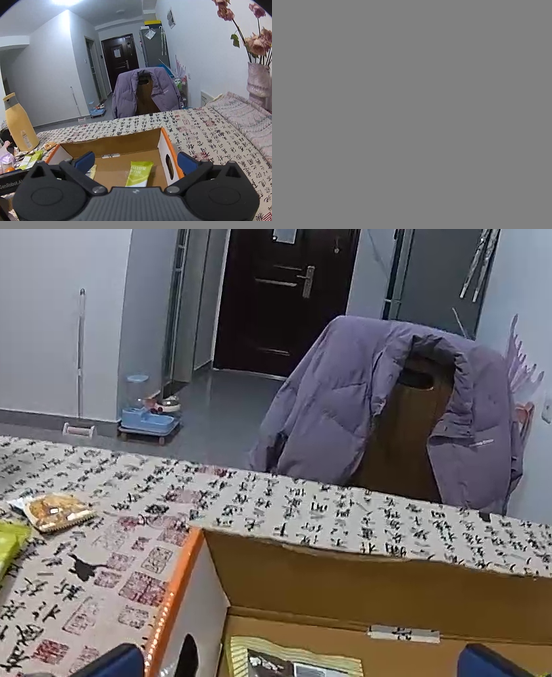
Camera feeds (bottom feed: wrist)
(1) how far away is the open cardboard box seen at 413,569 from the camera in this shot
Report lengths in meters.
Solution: Approximately 0.332 meters
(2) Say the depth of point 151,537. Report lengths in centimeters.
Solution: Approximately 44.2 centimeters
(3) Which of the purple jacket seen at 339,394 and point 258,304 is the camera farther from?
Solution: Point 258,304
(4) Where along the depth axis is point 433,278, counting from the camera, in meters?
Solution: Approximately 2.751 meters
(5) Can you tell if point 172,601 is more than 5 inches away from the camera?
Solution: Yes
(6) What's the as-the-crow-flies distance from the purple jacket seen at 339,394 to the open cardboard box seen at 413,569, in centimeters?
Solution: Approximately 80.2 centimeters
